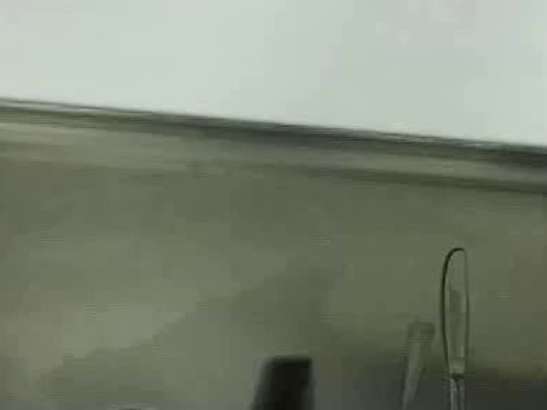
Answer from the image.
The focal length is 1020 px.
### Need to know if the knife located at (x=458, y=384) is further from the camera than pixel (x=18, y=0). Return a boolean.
True

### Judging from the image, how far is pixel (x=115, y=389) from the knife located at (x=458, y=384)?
256 millimetres

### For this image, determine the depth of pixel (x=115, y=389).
757 millimetres

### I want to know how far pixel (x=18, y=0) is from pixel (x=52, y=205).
180 millimetres

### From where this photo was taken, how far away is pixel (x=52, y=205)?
733 millimetres

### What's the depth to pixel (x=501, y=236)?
752 millimetres

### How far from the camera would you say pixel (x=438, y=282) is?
756 millimetres

